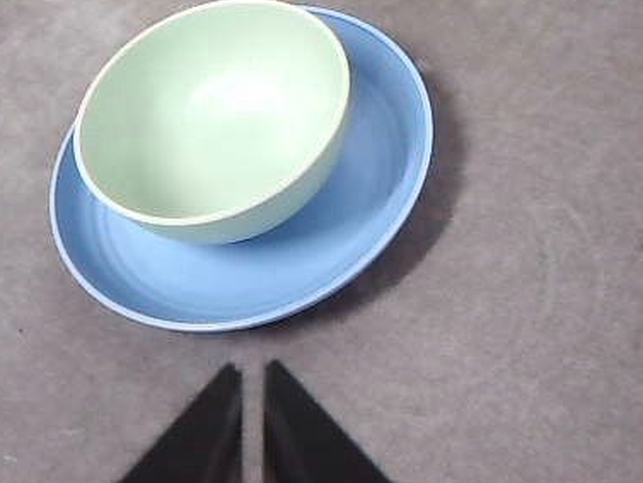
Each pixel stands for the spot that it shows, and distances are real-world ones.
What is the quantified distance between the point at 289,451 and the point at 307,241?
27.7 centimetres

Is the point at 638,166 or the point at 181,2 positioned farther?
the point at 181,2

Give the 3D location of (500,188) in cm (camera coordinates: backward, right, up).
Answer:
(-36.6, 8.2, 2.5)

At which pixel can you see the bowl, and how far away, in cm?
[214,118], 40.7 cm

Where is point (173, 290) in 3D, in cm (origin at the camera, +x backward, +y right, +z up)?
(-37.0, -7.2, -2.4)

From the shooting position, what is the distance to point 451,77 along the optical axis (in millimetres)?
406

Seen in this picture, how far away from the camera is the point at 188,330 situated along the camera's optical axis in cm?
33.5

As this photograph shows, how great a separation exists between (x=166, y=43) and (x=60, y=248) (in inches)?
4.69

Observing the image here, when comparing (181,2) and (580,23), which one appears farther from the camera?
(181,2)

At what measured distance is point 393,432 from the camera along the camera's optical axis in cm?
31.9

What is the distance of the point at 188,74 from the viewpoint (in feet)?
1.318

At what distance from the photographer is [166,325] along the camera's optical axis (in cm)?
33.8

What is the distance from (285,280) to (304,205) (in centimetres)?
3.7

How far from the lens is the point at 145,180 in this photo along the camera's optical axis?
1.261 ft

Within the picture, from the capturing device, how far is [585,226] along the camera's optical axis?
1.143ft

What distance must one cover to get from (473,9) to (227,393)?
363 millimetres

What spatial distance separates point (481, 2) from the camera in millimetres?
428

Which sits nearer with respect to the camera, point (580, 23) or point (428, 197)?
point (428, 197)
